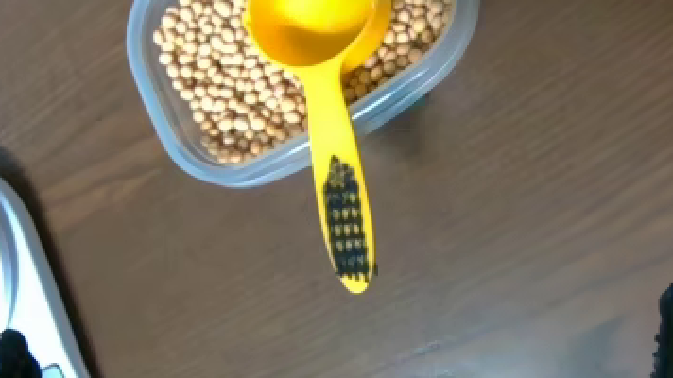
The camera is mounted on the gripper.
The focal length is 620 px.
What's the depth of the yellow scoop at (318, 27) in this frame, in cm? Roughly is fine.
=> 28
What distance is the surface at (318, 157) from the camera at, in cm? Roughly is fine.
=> 25
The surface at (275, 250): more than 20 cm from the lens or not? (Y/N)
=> Y.
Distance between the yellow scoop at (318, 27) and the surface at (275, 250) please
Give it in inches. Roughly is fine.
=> 5
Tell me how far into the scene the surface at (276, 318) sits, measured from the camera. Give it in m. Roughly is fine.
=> 0.35
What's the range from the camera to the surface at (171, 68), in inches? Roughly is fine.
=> 12
